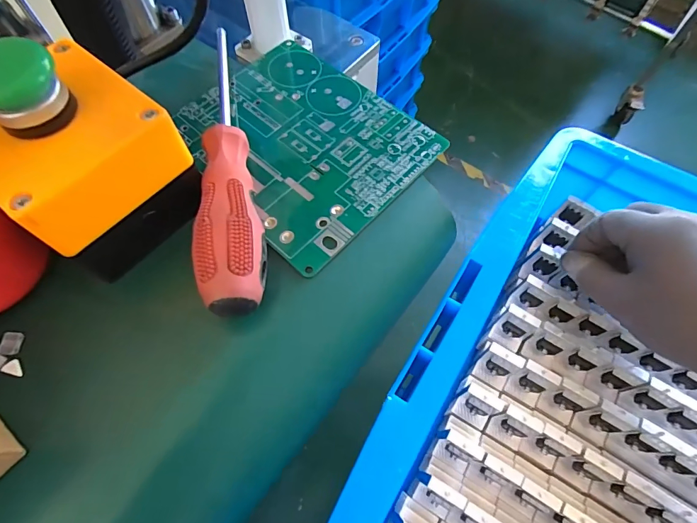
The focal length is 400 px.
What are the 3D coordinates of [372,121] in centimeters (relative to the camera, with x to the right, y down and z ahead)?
(1.5, -8.8, 24.8)

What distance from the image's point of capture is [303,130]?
245mm

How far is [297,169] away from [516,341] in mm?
221

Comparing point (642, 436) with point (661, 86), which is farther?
point (661, 86)

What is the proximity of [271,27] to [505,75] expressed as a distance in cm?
145.8

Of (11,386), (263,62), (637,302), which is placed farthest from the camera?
(263,62)

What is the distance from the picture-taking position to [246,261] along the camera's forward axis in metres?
0.17

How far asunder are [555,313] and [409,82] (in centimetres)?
87.0

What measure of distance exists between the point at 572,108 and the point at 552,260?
1.63m

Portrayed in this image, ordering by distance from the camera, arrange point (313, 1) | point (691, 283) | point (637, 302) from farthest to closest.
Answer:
point (313, 1), point (637, 302), point (691, 283)

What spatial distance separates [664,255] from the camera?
0.23 metres

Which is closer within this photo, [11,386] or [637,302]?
[11,386]

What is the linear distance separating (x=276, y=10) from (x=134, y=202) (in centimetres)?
30.4

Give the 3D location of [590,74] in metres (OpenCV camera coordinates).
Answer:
(0.971, -0.750, 1.570)

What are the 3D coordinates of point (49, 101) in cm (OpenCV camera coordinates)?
(-11.6, -6.2, 15.6)

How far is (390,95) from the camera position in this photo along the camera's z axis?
3.017ft

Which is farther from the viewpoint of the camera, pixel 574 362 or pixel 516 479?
pixel 574 362

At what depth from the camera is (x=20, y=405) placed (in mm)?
180

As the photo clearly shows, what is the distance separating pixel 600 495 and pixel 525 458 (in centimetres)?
5.3

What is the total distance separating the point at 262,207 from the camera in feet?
0.72

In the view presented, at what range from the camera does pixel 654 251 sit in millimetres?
237

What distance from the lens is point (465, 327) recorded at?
0.837ft

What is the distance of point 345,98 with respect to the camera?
0.26 meters
